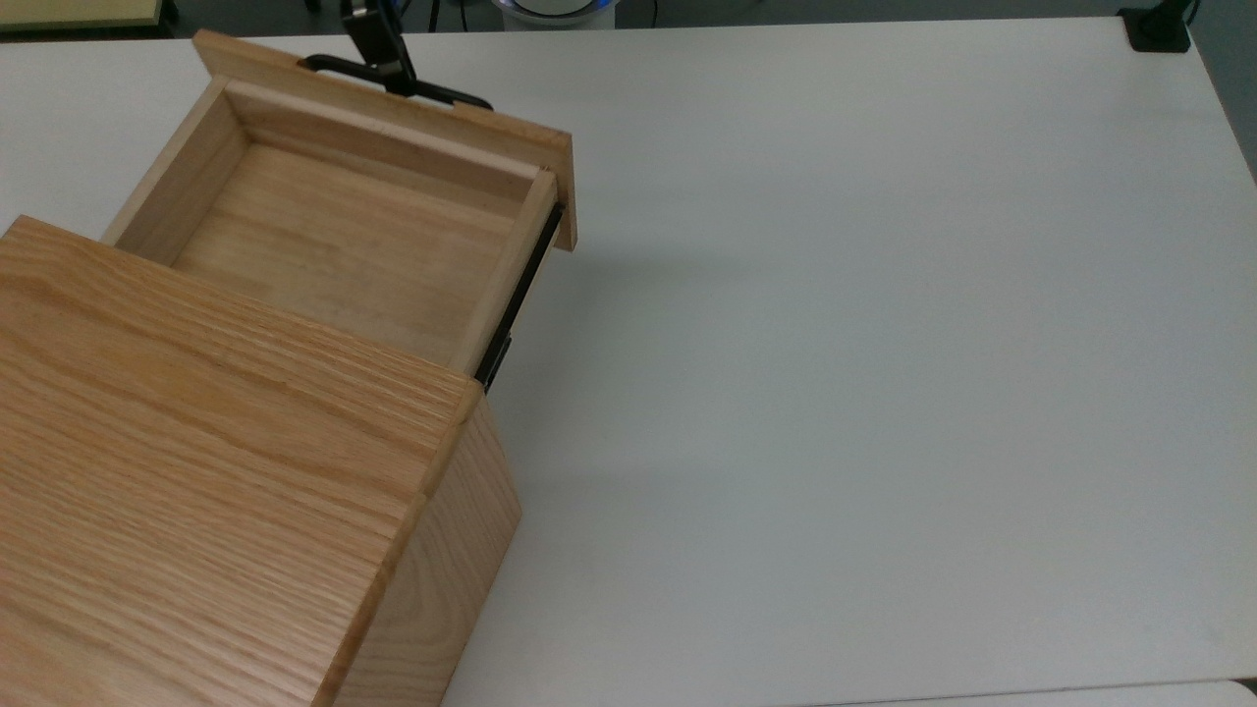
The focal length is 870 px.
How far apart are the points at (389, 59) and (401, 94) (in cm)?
3.6
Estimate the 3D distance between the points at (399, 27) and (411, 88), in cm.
4.7
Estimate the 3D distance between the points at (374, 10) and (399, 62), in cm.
7.5
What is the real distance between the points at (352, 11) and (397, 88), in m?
0.093
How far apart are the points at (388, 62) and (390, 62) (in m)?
0.001
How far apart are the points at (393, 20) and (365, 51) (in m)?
0.034
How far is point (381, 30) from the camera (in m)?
0.621
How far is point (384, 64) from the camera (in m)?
0.673
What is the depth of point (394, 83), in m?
0.689
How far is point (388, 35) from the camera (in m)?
0.628
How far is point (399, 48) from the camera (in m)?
0.652
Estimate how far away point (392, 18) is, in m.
0.650
